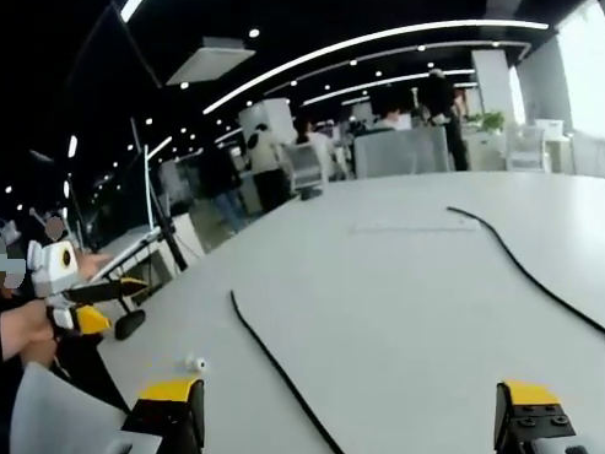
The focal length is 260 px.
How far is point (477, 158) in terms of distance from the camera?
2.656 m

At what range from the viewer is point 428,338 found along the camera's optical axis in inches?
9.82

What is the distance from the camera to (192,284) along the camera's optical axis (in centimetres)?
60.6

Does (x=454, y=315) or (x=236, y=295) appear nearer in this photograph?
(x=454, y=315)

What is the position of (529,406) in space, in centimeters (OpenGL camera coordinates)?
(8.2, -6.4, -5.0)

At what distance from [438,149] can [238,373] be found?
3.678 feet

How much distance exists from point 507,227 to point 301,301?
43.4 centimetres

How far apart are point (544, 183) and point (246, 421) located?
1.005m

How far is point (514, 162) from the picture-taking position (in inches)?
83.67

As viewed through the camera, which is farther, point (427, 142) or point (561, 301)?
point (427, 142)

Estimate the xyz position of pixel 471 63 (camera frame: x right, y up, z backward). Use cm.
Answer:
(371.2, 408.0, -429.1)

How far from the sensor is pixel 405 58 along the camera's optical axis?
4.763 meters

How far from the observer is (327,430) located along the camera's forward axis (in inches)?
7.24

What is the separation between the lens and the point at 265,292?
1.512 ft

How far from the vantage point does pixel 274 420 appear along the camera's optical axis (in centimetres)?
20.9

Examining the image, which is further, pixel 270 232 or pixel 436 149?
pixel 436 149

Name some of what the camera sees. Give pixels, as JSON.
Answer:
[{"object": "cable", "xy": [314, 417]}]

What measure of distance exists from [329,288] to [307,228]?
13.08 inches
